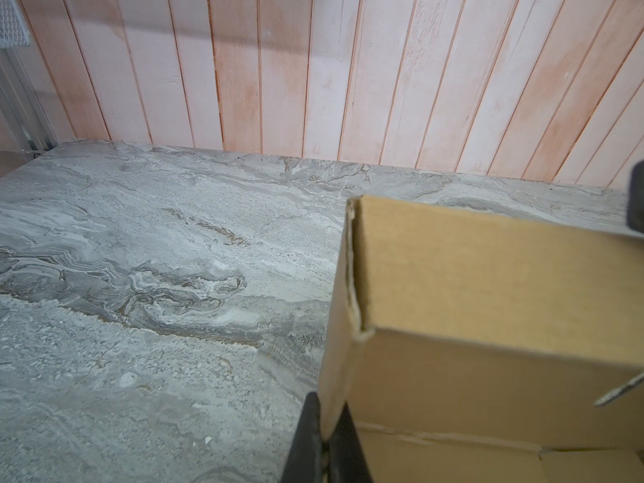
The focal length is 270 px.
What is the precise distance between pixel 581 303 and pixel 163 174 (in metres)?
0.453

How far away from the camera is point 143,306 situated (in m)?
0.229

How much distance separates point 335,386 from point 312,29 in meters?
0.461

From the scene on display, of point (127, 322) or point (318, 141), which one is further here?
point (318, 141)

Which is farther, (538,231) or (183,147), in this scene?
(183,147)

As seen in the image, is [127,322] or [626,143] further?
[626,143]

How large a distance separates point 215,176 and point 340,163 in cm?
20.8

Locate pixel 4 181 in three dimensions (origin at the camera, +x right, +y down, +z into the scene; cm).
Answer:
(-39.7, -7.0, 34.6)

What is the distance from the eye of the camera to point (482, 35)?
412mm

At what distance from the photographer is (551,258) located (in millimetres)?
80

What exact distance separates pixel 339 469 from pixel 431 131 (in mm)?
514

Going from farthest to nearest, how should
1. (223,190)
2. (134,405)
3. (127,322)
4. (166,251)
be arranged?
(223,190) → (166,251) → (127,322) → (134,405)

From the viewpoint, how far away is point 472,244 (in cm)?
8.0

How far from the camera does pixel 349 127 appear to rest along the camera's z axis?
0.475 m

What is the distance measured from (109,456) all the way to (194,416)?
45mm

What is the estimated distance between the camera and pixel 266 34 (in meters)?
0.403

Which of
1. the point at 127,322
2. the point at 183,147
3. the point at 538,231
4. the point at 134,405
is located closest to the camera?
the point at 538,231

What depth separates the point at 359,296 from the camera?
6.5 cm

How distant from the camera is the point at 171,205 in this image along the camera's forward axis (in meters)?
0.342

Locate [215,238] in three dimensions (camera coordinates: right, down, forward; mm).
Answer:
(-118, -3, 303)

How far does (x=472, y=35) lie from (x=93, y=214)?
21.81 inches

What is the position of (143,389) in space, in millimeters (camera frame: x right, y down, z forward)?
(-120, 93, 181)

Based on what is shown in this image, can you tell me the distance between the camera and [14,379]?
17.8cm
